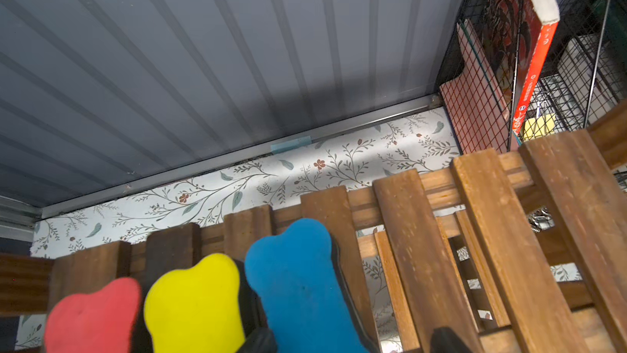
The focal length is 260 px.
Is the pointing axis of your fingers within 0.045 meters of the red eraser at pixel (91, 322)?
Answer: No
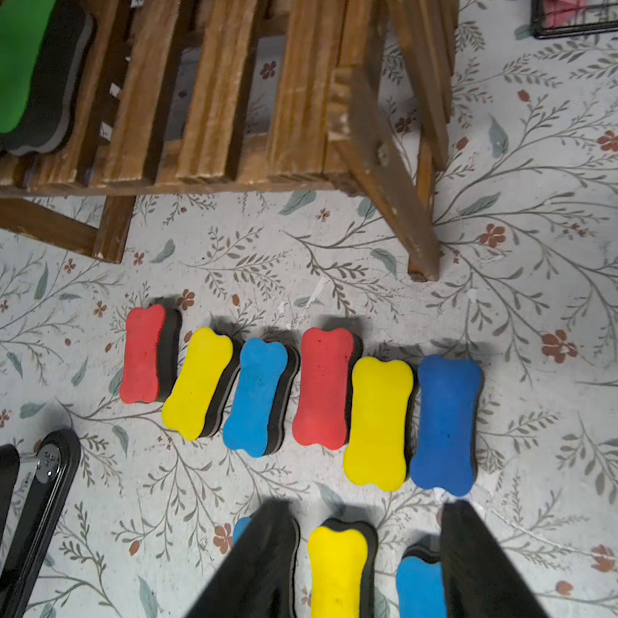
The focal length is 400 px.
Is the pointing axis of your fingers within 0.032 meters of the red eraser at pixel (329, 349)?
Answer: No
